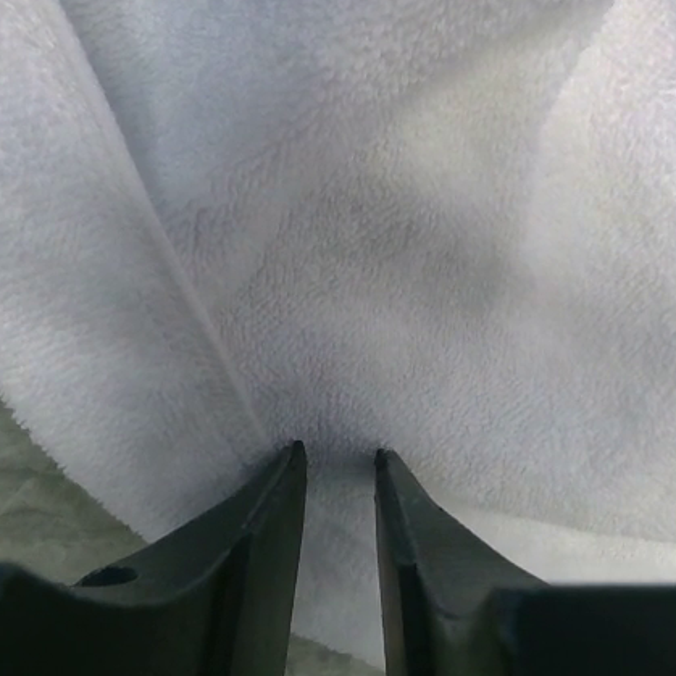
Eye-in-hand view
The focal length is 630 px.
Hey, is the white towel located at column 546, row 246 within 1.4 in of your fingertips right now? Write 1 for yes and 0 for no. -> 0
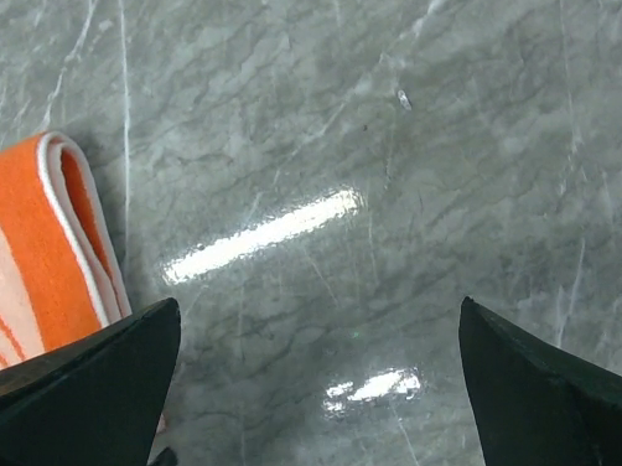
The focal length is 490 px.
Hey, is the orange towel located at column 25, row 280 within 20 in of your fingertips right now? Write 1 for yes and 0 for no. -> 1
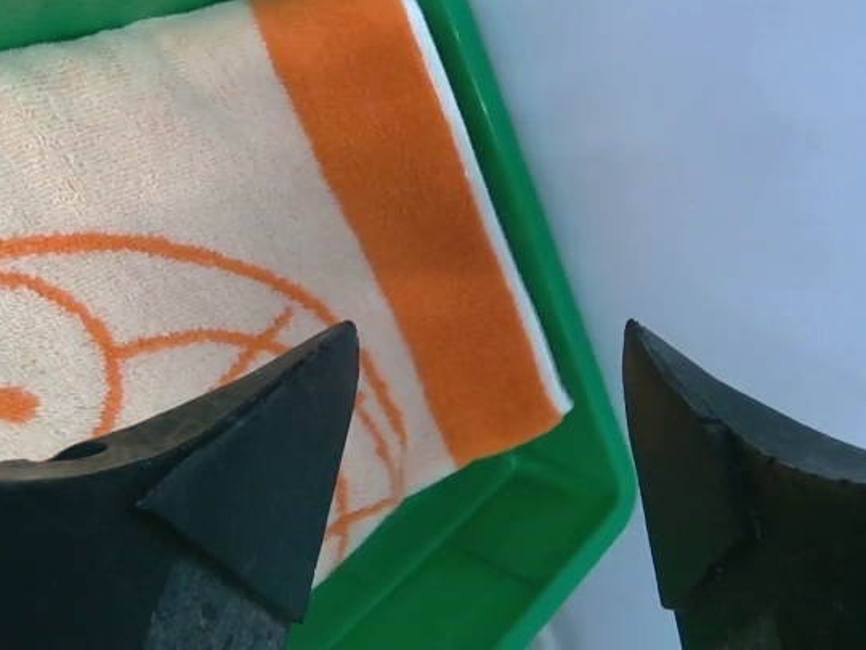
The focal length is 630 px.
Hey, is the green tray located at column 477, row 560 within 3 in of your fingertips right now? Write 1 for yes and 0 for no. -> 0
